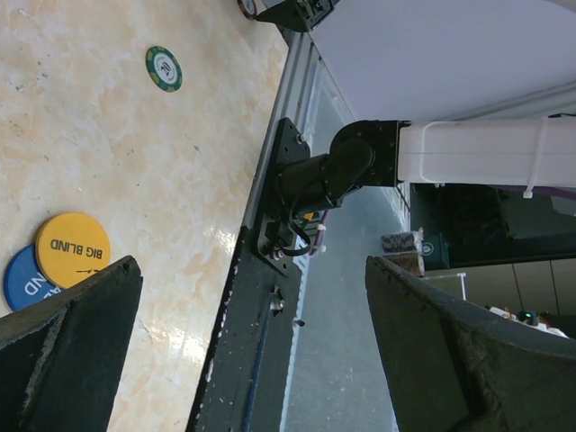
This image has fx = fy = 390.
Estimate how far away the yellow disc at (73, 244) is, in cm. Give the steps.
Physical span ≈ 4.5 cm
Opposite edges: (39, 265), (102, 228)
Span in pixels = sqrt((102 - 39)^2 + (265 - 228)^2) = 73 px
Distance from the camera = focal length * physical span / span in pixels = 390 * 4.5 / 73 = 24.0 cm
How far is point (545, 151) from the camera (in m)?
0.312
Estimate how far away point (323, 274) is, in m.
0.525
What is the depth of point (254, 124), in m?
0.450
